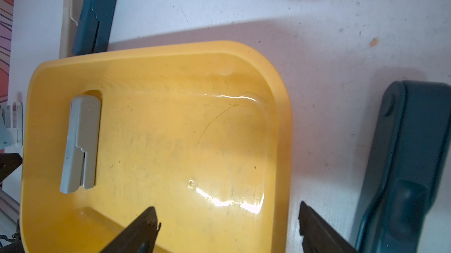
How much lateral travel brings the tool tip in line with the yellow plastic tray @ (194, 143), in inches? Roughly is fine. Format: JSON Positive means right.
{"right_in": -2}

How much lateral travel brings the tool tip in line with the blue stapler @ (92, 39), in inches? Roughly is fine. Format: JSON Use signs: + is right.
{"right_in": -9}

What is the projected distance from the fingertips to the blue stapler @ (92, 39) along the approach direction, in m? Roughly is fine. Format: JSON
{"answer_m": 0.22}

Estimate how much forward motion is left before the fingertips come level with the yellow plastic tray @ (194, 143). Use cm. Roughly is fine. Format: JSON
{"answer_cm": 11}

